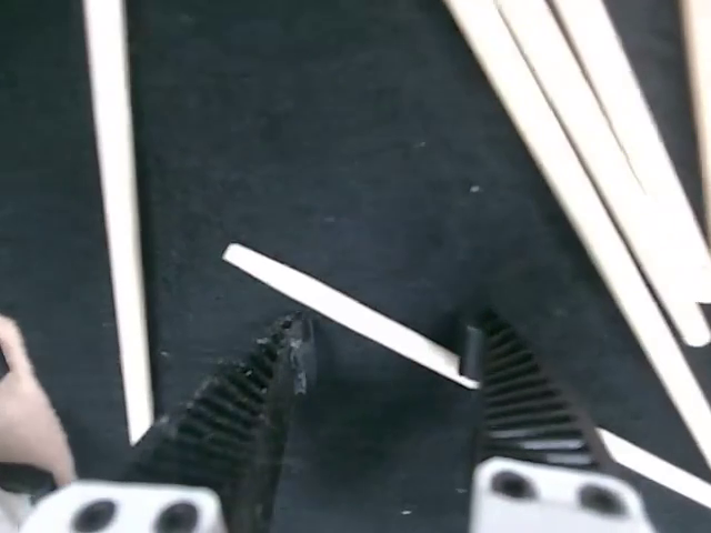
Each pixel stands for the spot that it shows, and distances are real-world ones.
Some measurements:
Prompt: Please give distance of the spot at (363, 369) from the spot at (533, 58). A rough figure will do.
Response: 8 centimeters

Prompt: What distance is there between the spot at (128, 154) and the spot at (126, 292)? A rough figure will do.
Response: 3 centimeters

Prompt: Along the viewing direction, how far away is the spot at (328, 455)? A rough figure will do.
Response: 15 centimeters

